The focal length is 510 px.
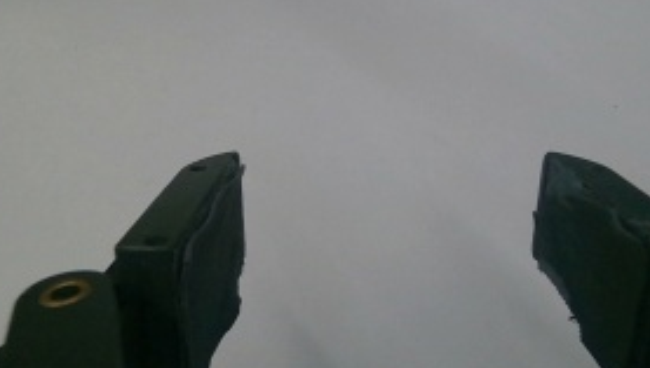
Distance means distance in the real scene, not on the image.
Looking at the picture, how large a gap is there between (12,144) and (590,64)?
0.267m

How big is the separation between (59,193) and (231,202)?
138mm

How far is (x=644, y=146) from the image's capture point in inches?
8.43

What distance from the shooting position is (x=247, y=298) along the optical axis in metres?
0.173

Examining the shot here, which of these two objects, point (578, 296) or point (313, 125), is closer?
point (578, 296)

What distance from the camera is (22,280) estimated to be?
0.177 meters

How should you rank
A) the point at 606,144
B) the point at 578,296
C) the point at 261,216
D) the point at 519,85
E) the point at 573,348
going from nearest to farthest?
the point at 578,296, the point at 573,348, the point at 261,216, the point at 606,144, the point at 519,85

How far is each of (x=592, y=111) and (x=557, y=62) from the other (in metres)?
0.035

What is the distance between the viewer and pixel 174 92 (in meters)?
0.233

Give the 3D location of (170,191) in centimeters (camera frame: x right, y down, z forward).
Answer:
(-2.5, 0.1, 8.5)

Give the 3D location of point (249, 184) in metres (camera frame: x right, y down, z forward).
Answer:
(-0.029, 0.000, 0.202)

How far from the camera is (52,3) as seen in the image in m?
0.277

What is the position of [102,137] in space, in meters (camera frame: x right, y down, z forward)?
(-0.093, -0.020, 0.217)

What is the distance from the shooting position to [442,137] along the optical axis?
0.217 meters

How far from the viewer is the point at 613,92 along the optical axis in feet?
0.770

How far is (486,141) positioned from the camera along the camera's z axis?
215 millimetres

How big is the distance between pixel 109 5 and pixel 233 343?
203mm

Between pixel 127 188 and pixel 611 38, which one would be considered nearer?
pixel 127 188

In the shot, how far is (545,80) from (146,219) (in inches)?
8.58

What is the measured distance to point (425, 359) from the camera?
16.1 cm

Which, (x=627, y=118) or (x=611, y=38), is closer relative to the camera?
(x=627, y=118)

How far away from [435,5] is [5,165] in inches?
8.70

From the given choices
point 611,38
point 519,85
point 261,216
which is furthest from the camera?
point 611,38
